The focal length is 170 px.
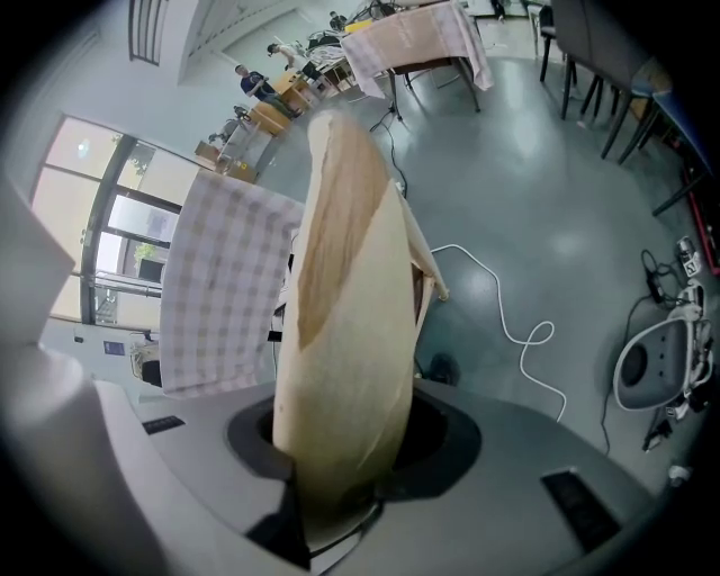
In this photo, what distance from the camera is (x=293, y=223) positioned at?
1.746 feet

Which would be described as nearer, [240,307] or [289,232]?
[240,307]

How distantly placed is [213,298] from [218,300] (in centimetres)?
1.8

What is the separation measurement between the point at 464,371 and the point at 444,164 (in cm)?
94.3

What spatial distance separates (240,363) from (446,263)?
866mm

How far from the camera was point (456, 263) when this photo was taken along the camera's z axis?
61.0 cm

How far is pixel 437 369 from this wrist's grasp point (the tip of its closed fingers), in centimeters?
63.1

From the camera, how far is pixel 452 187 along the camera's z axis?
0.65 metres

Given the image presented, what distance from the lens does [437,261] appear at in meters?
0.65

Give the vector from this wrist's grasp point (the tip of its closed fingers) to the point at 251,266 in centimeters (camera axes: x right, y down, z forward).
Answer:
(-31.9, -13.4, 37.2)

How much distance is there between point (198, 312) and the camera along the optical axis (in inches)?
14.95

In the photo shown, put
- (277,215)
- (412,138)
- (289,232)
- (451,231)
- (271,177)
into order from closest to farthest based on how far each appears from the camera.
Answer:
(277,215) < (289,232) < (451,231) < (412,138) < (271,177)

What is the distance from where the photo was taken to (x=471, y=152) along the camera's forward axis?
597mm

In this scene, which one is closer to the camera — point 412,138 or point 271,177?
point 412,138

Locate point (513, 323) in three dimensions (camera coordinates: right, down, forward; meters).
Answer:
(0.556, 0.112, 0.468)

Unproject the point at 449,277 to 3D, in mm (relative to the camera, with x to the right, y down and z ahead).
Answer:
(368, -57, 619)

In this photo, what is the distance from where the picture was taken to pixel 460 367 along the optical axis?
1.790 feet

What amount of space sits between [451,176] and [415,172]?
0.632 feet

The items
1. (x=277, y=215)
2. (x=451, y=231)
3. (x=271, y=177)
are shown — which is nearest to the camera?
(x=277, y=215)

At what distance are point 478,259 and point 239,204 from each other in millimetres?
826

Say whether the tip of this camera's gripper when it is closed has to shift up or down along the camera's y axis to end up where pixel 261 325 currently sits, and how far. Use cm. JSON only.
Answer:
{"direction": "down", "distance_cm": 6.8}

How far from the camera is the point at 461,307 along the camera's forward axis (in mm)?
579

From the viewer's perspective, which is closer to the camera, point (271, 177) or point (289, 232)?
point (289, 232)

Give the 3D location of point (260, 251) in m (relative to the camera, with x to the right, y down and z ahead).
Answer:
(-0.301, -0.128, 0.487)

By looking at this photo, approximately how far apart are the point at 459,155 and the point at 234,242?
1.04 meters

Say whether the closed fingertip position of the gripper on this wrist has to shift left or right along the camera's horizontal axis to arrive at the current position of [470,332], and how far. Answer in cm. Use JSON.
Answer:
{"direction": "right", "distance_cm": 42.9}

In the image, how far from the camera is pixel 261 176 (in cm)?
213.2
